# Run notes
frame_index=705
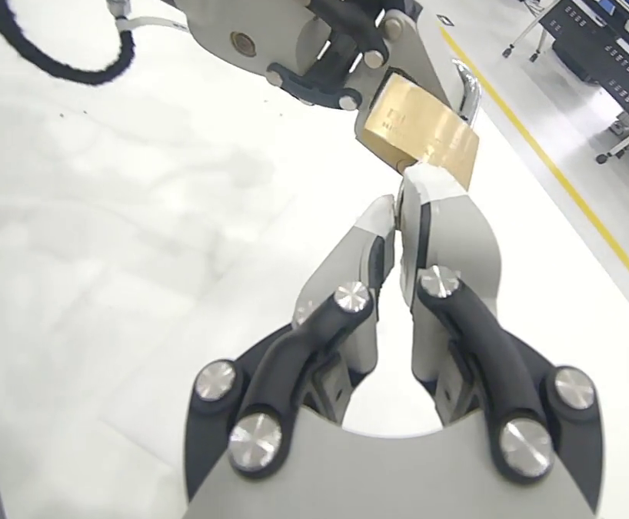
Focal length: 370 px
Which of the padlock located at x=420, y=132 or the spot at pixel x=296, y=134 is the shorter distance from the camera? The padlock located at x=420, y=132
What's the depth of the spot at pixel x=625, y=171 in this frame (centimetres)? 213.2 cm
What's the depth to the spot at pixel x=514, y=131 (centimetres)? 185.0 cm
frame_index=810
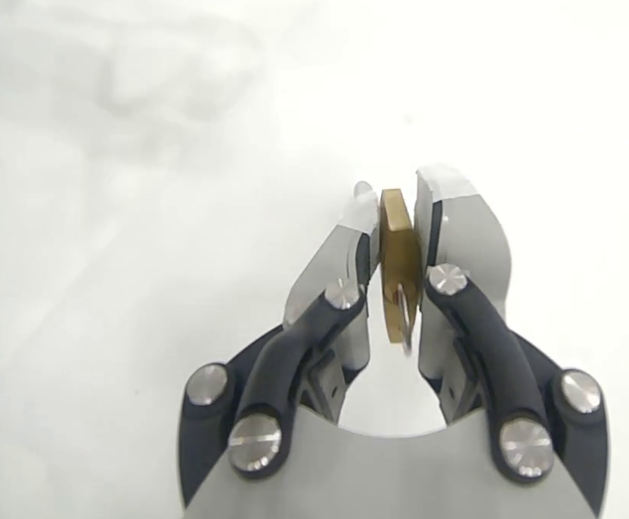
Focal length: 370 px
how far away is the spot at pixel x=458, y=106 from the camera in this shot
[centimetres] 18.9 cm
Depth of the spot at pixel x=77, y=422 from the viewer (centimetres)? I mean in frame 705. 24.8 cm
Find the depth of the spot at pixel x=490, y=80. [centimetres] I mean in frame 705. 203.9 cm
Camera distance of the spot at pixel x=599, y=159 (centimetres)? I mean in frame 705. 201.9 cm
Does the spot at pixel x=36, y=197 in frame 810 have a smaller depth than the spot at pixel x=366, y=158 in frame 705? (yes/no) Yes
